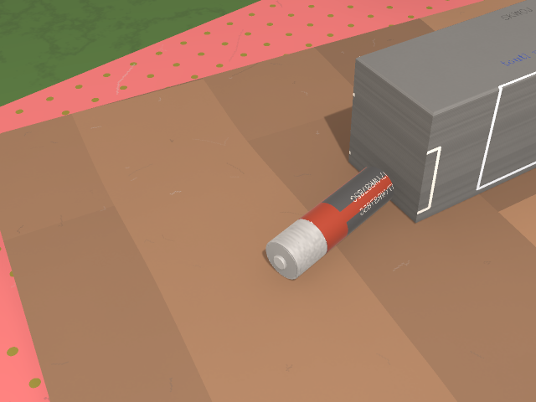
estimated depth of the battery at pixel (329,222)	0.22 m
depth of the surface at (233,81)	0.31 m
the surface at (233,81) to the battery at pixel (329,222) straight line	0.11 m
